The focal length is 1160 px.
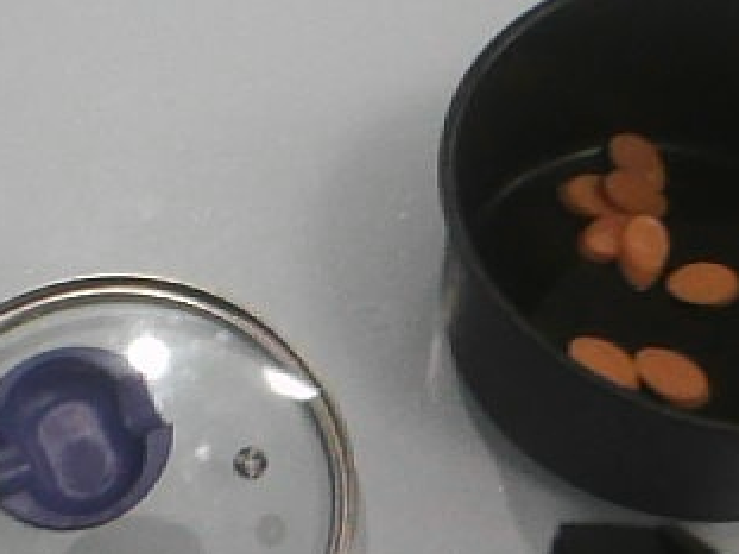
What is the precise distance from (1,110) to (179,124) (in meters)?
0.077

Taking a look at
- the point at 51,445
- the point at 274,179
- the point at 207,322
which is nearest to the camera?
the point at 51,445

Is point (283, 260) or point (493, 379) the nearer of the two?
point (493, 379)

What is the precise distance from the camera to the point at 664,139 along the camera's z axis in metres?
0.460

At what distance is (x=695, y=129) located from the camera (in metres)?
0.452

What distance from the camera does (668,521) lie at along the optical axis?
390 mm

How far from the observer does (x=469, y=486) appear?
395 millimetres

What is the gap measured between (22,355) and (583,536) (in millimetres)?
342

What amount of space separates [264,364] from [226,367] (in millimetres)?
14

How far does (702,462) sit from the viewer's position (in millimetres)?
330

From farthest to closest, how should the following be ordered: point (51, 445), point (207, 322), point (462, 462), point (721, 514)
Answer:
point (207, 322), point (462, 462), point (721, 514), point (51, 445)

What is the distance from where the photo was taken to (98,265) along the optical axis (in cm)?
44.1

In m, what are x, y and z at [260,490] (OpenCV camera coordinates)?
(-0.037, 0.073, 0.394)

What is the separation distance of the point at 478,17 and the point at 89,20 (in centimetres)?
16.9

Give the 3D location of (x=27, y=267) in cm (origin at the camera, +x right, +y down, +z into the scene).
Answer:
(-13.2, -0.4, 44.0)

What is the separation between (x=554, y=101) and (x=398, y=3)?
113 millimetres

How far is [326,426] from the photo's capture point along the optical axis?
399 millimetres

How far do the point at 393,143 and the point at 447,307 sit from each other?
100mm

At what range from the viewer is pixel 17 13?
1.675 feet

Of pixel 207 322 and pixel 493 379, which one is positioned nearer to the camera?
pixel 493 379

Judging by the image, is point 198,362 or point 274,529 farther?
point 198,362

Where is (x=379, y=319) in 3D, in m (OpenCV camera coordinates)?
(0.003, 0.016, 0.429)

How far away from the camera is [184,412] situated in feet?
1.339
